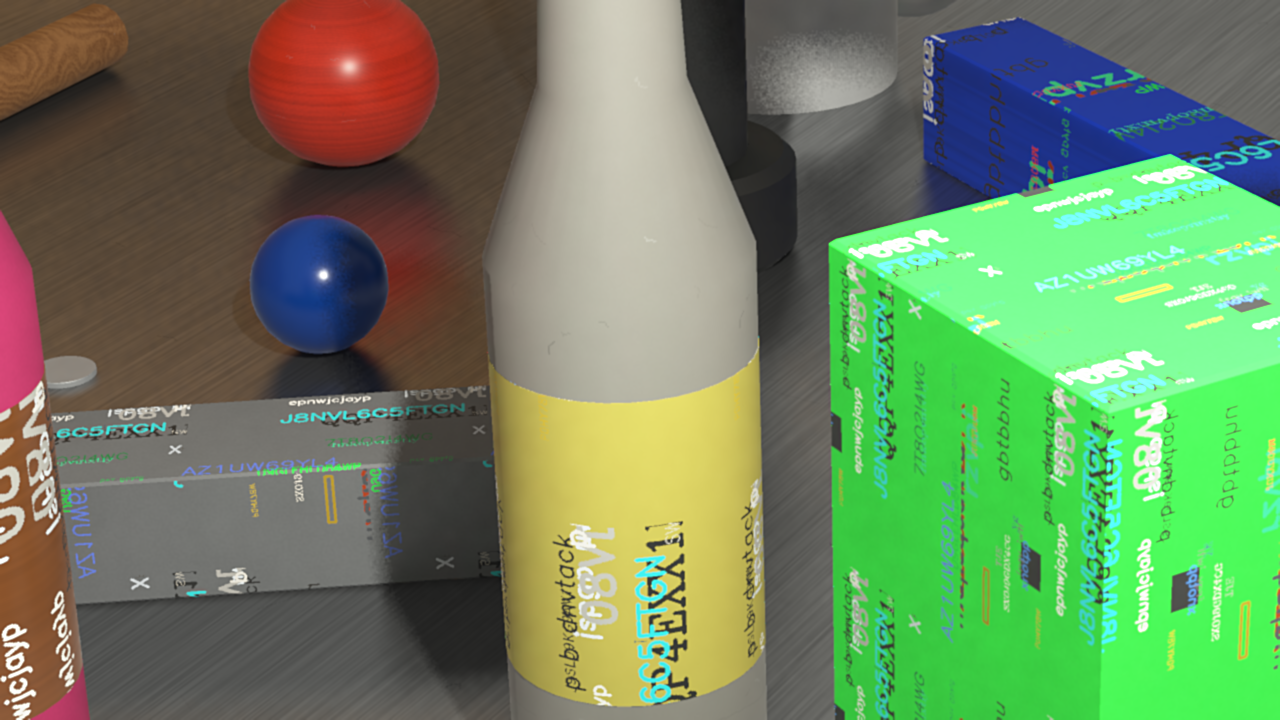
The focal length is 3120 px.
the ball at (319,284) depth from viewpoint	94.6 cm
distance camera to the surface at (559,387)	66.7 cm
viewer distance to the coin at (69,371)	96.2 cm
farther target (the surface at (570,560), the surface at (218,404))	The surface at (218,404)
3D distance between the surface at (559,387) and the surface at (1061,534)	22.0 cm
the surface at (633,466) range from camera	67.1 cm
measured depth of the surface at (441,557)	83.2 cm
